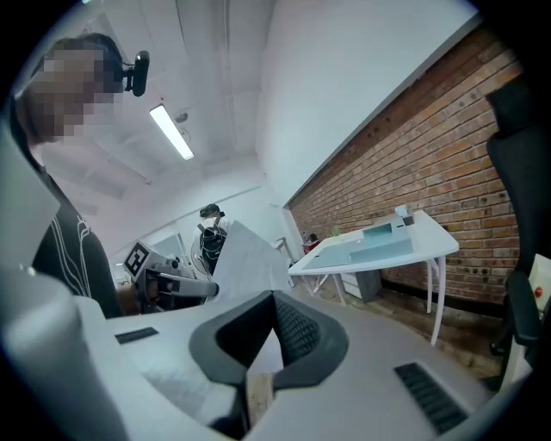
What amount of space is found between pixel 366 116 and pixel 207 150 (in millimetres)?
2884

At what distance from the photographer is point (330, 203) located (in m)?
1.519

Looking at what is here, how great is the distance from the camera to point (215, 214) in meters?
1.467

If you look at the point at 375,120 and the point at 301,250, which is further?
the point at 301,250

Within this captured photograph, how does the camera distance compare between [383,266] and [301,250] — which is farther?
[301,250]

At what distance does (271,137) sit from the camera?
1.926 m

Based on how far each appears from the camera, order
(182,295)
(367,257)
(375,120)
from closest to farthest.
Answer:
(182,295), (367,257), (375,120)

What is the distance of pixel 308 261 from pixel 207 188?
2920 mm

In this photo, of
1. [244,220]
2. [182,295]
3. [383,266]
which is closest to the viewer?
[182,295]

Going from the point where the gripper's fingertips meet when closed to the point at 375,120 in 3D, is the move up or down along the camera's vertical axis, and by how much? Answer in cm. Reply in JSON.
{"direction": "up", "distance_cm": 74.2}

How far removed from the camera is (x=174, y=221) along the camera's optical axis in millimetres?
2616

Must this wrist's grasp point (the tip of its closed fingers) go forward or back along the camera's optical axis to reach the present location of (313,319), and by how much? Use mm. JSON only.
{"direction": "back", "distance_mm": 47}

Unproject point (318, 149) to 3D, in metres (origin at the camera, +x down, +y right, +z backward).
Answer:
(-0.684, 0.406, -1.122)

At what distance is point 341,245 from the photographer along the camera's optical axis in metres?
0.763

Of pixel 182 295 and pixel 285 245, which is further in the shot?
pixel 285 245

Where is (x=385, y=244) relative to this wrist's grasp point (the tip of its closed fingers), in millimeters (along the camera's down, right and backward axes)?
(32, 402, -282)

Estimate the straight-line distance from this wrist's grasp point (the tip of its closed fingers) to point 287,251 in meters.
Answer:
2.532

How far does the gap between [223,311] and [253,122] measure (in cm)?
292.8

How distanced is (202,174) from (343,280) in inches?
135.70

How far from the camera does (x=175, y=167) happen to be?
2.603 m

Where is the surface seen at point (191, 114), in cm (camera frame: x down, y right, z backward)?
(-160.2, -128.5, -143.1)

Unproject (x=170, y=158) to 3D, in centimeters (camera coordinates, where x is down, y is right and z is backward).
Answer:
(-134.6, -229.4, -220.8)

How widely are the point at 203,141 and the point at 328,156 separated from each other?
2387mm

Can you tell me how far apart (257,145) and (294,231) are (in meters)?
2.143

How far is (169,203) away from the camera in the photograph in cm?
258.3

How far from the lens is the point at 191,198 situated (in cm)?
271.2

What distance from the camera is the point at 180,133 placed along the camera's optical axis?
1.415 metres
